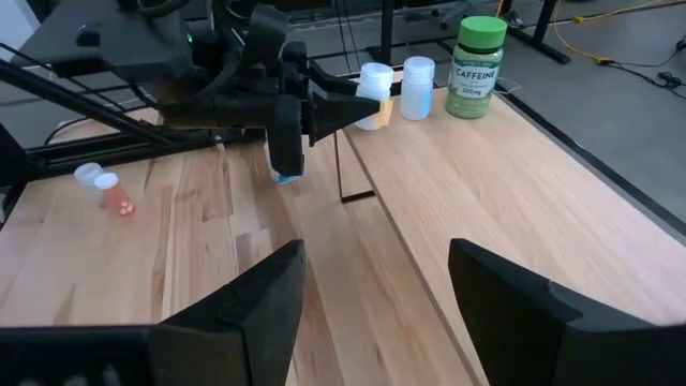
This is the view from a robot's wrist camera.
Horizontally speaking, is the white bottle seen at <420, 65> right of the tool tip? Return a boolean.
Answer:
True
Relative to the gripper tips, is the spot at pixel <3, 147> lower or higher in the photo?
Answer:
Higher
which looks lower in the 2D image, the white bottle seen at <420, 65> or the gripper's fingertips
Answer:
The gripper's fingertips
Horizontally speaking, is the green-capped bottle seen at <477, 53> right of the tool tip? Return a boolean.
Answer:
True
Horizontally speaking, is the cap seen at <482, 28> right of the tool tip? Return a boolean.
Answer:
True
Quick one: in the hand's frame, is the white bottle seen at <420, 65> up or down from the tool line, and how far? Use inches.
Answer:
Up 2.1 inches
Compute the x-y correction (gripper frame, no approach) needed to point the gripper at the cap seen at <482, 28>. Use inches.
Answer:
Right 4.6 inches, up 3.5 inches
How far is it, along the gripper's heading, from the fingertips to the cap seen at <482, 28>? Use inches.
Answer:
10.6 inches
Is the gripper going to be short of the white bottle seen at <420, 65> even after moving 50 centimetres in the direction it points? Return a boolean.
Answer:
False
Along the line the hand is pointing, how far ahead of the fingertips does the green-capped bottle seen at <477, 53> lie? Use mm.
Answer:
268 millimetres
